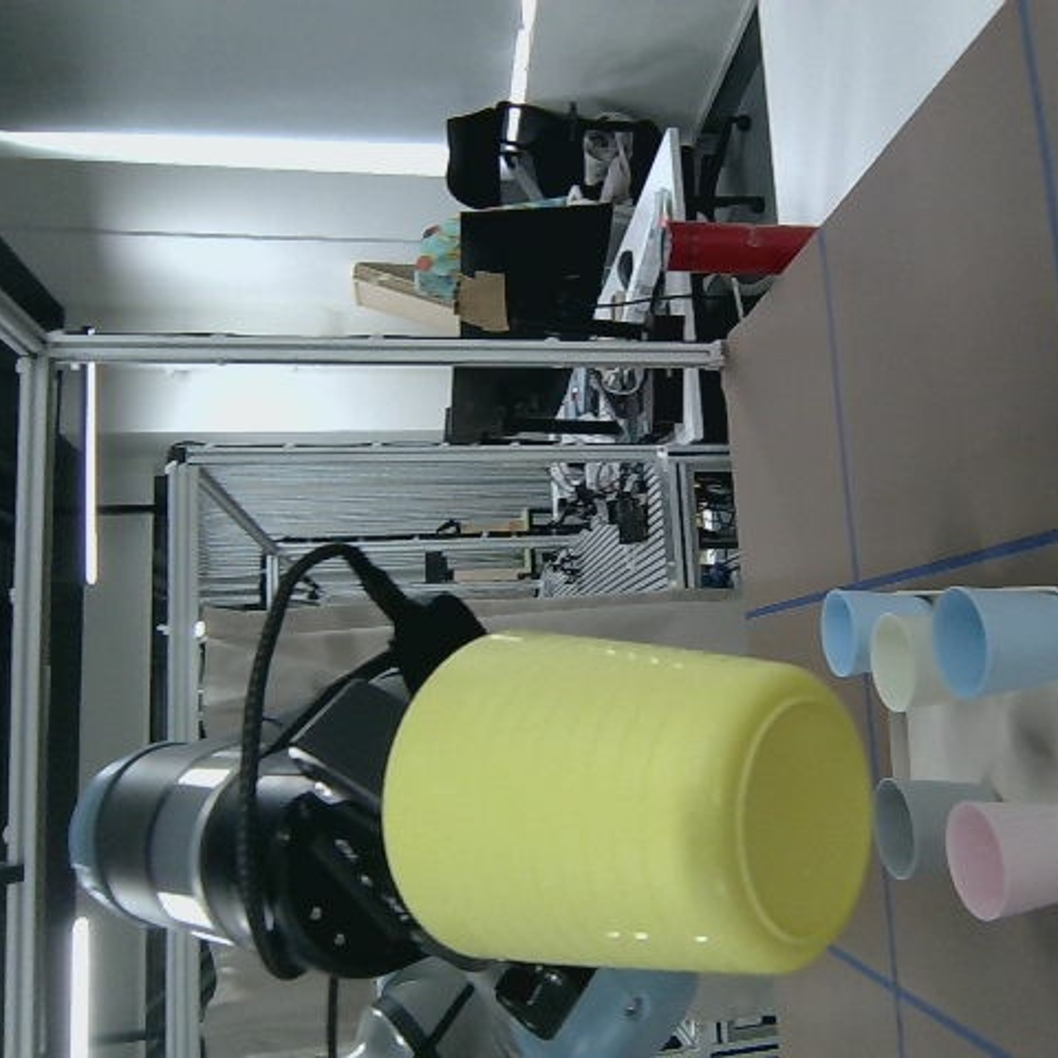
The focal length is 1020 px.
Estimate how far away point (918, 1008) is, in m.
0.958
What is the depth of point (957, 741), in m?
0.862
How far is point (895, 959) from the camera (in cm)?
100.3
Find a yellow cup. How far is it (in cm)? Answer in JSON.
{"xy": [602, 803], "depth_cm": 19.1}
